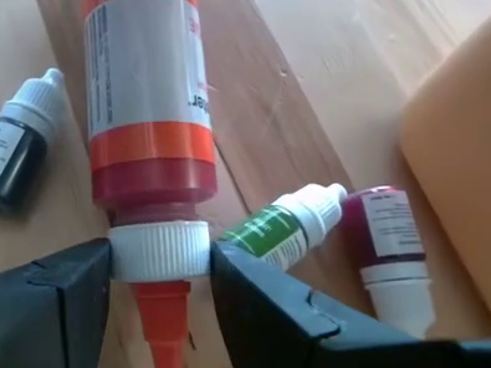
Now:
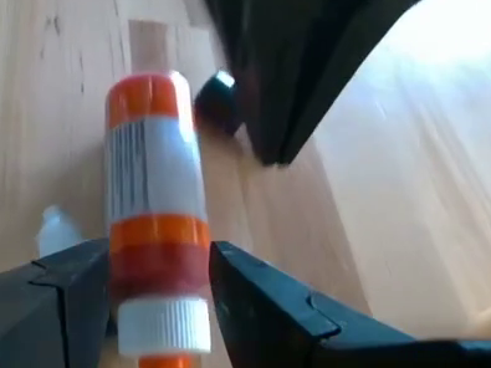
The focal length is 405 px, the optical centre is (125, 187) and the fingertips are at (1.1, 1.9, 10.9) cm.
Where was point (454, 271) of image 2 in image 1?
[387, 55]
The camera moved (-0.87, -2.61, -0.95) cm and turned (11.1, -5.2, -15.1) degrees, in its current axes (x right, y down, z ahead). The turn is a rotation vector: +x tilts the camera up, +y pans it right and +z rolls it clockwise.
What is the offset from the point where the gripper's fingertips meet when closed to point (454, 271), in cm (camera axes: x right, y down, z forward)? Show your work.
In image 1: (387, 55)
Lens distortion: small
Corrected for the turn = (387, 55) rotated by (-11.1, 5.2, 15.1) degrees = (451, 210)
Disparity in y = 210 − 271 = -61 px
Pixels from centre = 210 − 187 = 23 px
Depth = (focal length × move down − pixels from centre × move ahead) / disparity = (405 × (-2.61) − 23 × (-0.95)) / (-61) = (-1057.05 − (-21.85)) / (-61) = -1035.2 / (-61) = 17.0 cm
Right of the camera ≈ 14.0 cm
Down from the camera ≈ 3.6 cm
From the fingertips = (right, down, depth) − fingertips = (14.0, 3.6, 17.0) − (1.1, 1.9, 10.9) = (12.9, 1.7, 6.1) cm
Between the fingers? no
